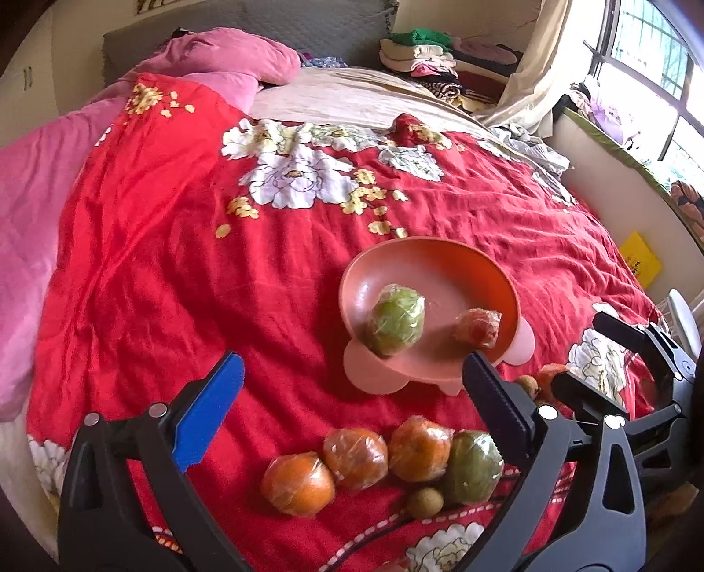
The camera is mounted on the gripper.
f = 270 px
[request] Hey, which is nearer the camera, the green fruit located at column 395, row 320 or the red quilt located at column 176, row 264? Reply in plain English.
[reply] For the green fruit located at column 395, row 320 versus the red quilt located at column 176, row 264, closer to the camera is the green fruit.
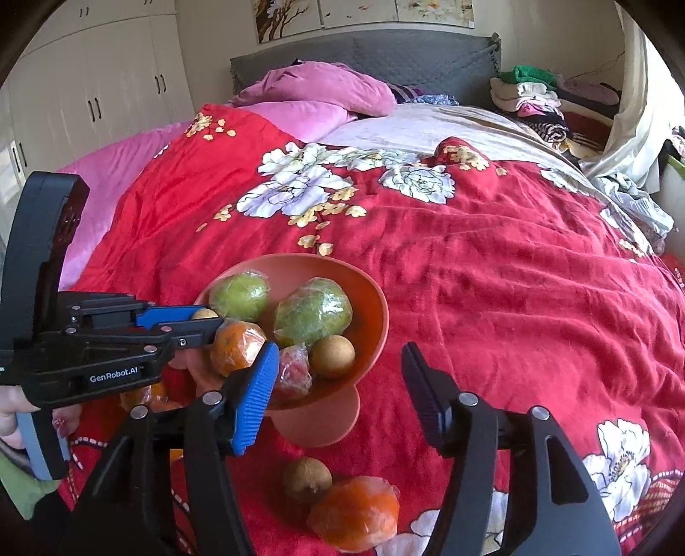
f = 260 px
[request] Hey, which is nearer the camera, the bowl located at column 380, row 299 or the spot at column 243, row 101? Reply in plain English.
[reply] For the bowl located at column 380, row 299 versus the spot at column 243, row 101, closer to the camera is the bowl located at column 380, row 299.
